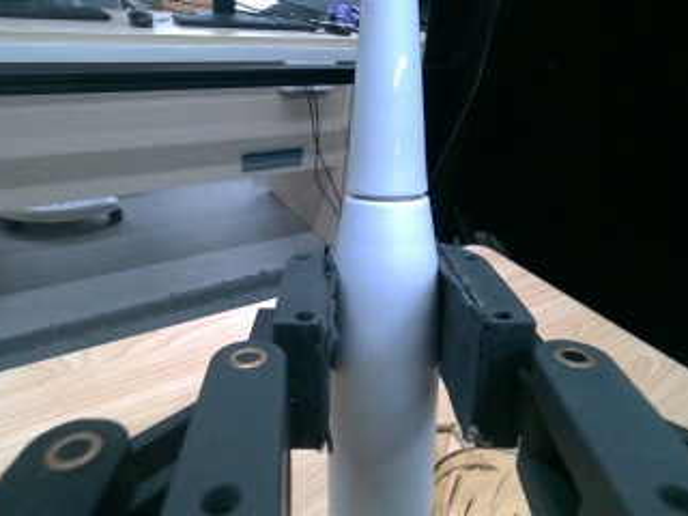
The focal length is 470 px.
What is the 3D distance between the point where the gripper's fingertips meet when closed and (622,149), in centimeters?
92.2

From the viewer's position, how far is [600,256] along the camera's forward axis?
0.94m

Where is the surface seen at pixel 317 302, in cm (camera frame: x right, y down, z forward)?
(-0.5, 0.8, 8.0)

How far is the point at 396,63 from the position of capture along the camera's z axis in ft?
0.29

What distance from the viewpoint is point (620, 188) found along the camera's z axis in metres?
0.88

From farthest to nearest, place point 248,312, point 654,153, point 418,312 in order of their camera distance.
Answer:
point 654,153 → point 248,312 → point 418,312

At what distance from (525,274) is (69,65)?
88.2 centimetres

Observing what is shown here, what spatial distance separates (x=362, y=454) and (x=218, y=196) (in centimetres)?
195.3

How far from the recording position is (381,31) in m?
0.09

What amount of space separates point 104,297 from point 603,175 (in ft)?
4.22

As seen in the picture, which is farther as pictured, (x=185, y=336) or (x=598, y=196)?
(x=598, y=196)

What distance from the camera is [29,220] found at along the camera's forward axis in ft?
4.96

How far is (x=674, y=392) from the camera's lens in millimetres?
422

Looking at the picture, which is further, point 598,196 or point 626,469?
point 598,196

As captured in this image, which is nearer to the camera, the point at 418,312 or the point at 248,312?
the point at 418,312

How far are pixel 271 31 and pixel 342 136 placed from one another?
38.5cm

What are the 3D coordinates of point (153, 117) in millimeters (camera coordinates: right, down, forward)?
(-492, -364, 1190)

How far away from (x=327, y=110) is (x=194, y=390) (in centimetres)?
122.9

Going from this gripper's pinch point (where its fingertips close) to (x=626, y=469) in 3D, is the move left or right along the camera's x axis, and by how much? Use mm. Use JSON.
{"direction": "right", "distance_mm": 24}

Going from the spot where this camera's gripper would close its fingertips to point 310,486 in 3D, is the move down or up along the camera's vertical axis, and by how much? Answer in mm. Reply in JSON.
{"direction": "down", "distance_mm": 145}

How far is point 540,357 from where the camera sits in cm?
7.0

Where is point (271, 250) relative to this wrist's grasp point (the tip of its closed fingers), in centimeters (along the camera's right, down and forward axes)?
(-26.0, -3.4, 151.9)

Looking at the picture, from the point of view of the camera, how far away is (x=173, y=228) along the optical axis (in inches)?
66.28

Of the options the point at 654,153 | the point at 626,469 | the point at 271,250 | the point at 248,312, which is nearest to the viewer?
the point at 626,469

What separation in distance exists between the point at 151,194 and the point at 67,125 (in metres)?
0.83

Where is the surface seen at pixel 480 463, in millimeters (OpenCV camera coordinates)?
(69, 104, 237)

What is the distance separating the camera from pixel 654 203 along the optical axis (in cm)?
83.1
